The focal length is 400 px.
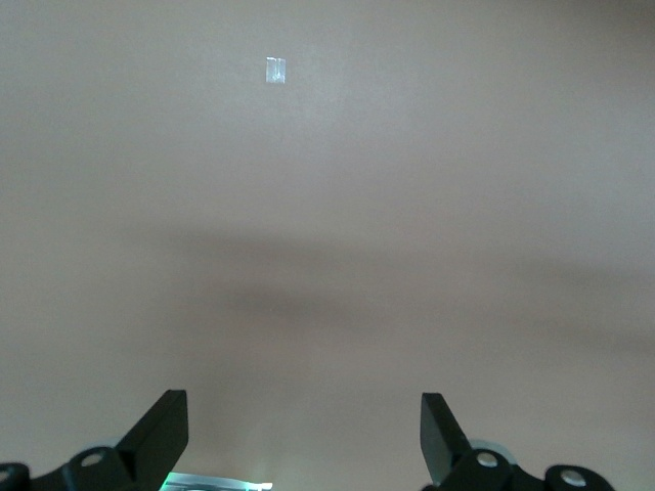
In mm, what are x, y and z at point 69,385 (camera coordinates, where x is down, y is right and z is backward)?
(199, -385, -579)

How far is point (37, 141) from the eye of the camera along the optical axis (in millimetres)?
494

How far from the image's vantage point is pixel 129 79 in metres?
0.482

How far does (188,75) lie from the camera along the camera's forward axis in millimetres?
487

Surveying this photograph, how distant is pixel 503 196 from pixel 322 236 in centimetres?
25.5

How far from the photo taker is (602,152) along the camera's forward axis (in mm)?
535

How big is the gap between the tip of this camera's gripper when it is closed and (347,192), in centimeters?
39.7

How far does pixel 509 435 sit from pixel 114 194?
689 mm

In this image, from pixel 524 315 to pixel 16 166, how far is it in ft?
2.373

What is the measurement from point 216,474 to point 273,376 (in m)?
0.194

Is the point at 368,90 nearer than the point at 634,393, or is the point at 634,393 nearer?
the point at 368,90

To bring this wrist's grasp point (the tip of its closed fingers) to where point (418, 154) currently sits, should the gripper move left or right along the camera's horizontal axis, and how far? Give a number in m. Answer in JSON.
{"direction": "right", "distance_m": 0.126}

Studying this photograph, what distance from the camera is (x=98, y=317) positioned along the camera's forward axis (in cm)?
56.1

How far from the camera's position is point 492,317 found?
0.589 metres

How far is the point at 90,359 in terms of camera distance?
575 millimetres

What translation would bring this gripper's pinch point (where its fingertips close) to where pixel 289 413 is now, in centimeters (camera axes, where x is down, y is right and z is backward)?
(19.2, -5.4, -44.8)

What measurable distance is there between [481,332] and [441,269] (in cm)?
12.2

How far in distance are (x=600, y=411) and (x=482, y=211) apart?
0.395 m

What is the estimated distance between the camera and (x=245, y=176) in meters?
0.523

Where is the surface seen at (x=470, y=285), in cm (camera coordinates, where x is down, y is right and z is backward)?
(5.2, 20.3, -57.6)

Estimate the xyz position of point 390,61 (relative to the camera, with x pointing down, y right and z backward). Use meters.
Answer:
(-0.235, 0.075, -0.494)

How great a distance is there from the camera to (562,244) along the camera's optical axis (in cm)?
56.5

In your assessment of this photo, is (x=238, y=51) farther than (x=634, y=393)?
No

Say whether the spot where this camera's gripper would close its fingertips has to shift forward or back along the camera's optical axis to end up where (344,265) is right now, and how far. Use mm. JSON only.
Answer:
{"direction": "forward", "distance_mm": 396}
